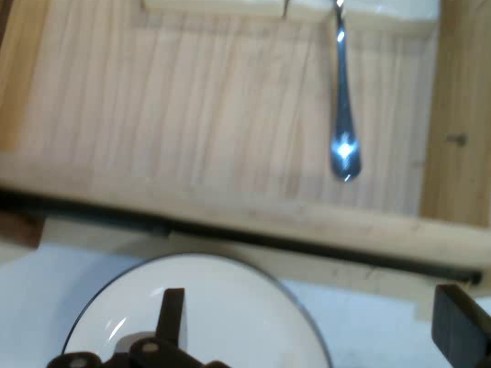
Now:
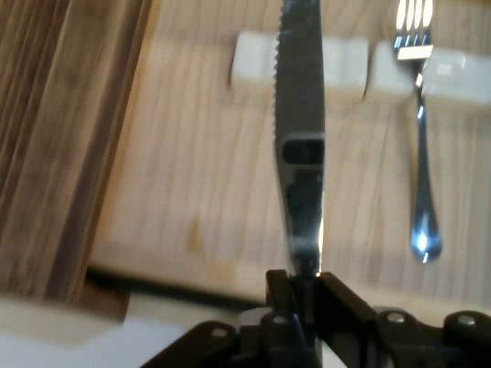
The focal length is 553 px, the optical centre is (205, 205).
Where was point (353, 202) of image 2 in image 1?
[274, 124]
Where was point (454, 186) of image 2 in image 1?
[378, 106]
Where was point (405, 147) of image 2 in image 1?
[329, 65]
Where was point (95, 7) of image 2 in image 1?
out of view
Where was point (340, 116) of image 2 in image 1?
[262, 33]
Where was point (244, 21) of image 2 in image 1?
out of view
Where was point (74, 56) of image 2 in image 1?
out of view
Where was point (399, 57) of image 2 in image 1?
out of view
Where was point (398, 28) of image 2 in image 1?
out of view
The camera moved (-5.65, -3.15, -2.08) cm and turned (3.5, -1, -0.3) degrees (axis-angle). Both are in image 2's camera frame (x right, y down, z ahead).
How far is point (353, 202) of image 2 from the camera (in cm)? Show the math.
Match in image 1: (274, 124)
Lens distortion: small
With the camera's turn undone = (274, 124) rotated by (-3.5, 1, 0.3) degrees = (284, 158)
Shift in x = 284 - 353 = -69 px
Pixels from centre = 284 - 205 = 79 px
Depth = (focal length · move right - pixels from centre · move ahead) / shift = (553 · (-5.65) - 79 · (-2.08)) / (-69) = (-3124.45 - (-164.32)) / (-69) = -2960.13 / (-69) = 42.9 cm
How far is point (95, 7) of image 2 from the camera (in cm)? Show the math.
Match in image 1: out of view, so can't triangulate
Estimated depth ≈ 36.4 cm
